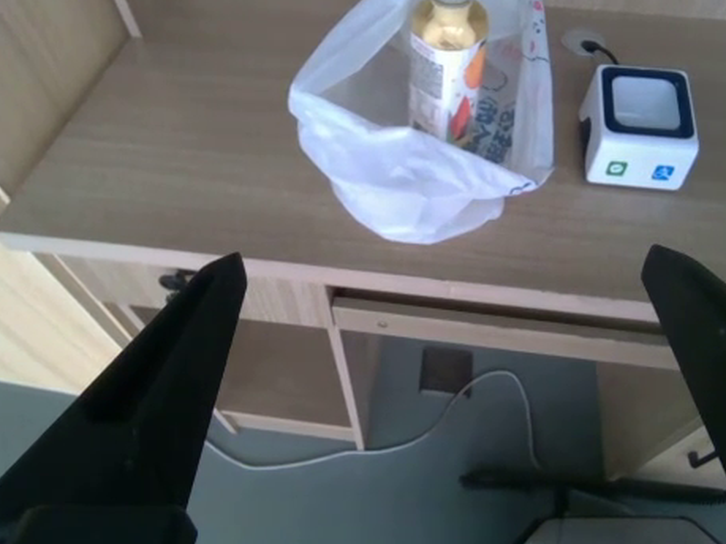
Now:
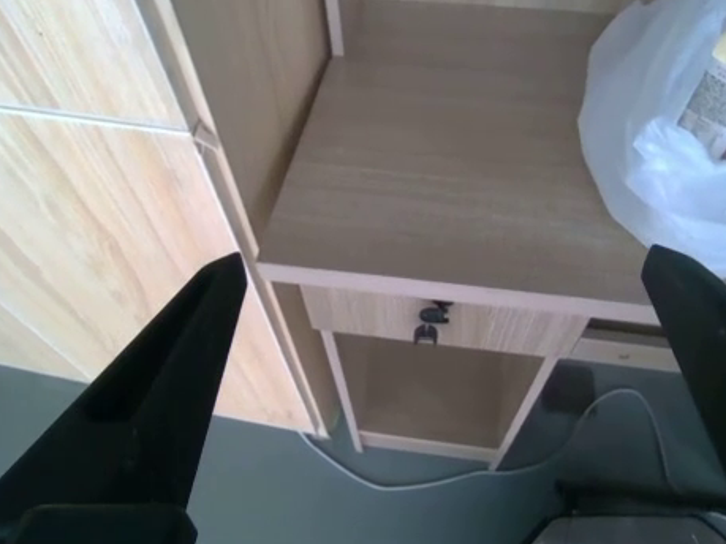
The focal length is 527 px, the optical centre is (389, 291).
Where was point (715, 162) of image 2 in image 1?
[372, 128]
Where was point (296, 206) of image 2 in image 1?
[46, 178]
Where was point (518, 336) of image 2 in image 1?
[275, 304]
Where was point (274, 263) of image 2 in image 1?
[8, 231]
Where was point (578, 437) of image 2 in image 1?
[449, 417]
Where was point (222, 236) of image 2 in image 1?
out of view
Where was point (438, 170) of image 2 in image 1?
[194, 144]
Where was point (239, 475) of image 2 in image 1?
hidden
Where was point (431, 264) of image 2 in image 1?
[154, 232]
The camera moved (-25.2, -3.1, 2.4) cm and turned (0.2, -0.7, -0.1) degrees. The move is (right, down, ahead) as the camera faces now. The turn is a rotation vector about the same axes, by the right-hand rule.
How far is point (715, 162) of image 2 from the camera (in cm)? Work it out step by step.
Same point in image 1: (372, 128)
Lens distortion: small
Without the rotation = (372, 128) rotated by (-0.2, 0.7, 0.1) degrees = (379, 130)
Parallax in x = 379 - 715 = -336 px
Pixels from centre = 379 - 389 = -10 px
Depth = (focal length * move right - pixels from centre * move ahead) / parallax = (527 * (-25.2) - (-10) * 2.4) / (-336) = (-13280.4 - (-24)) / (-336) = -13256.4 / (-336) = 39.5 cm
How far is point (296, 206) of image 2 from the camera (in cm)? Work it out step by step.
Same point in image 1: (46, 178)
Lens distortion: small
Without the rotation = (46, 178) rotated by (-0.2, 0.7, 0.1) degrees = (56, 180)
Parallax in x = 56 - 296 = -240 px
Pixels from centre = 56 - 389 = -333 px
Depth = (focal length * move right - pixels from centre * move ahead) / parallax = (527 * (-25.2) - (-333) * 2.4) / (-240) = (-13280.4 - (-799.2)) / (-240) = -12481.2 / (-240) = 52.0 cm
